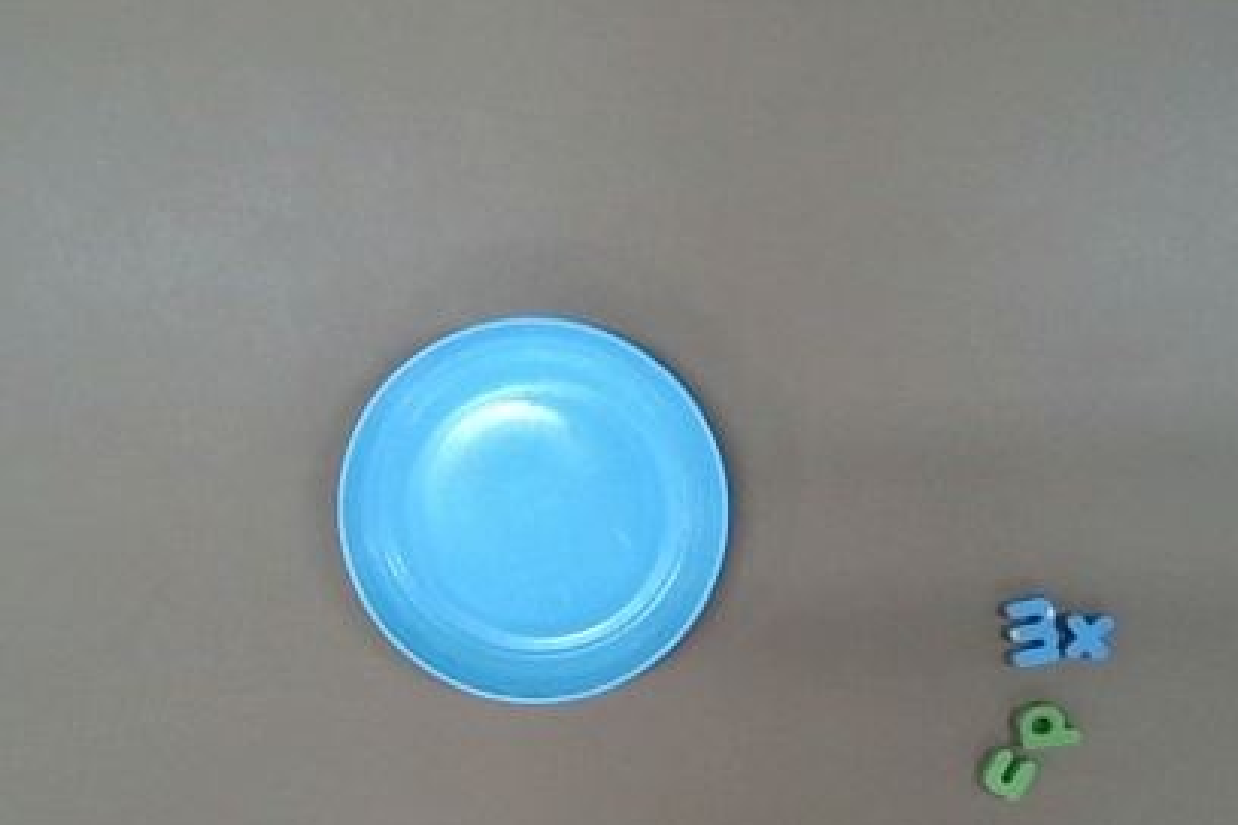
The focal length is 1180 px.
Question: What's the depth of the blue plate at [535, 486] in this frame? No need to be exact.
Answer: 62 centimetres.

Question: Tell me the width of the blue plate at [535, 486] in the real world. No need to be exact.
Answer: My estimate is 20 centimetres.

